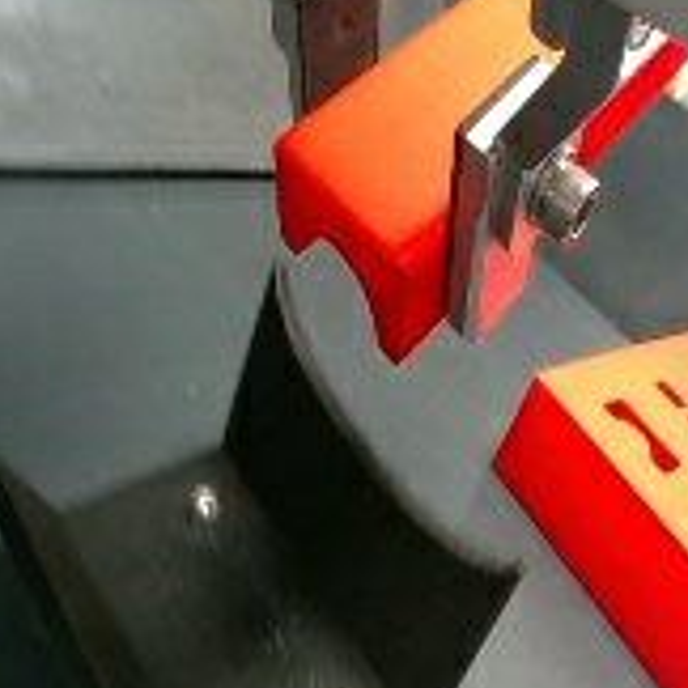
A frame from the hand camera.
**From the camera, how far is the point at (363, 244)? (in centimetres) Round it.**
12

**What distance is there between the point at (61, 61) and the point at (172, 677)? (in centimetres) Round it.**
27

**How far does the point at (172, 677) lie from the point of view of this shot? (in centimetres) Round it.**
20

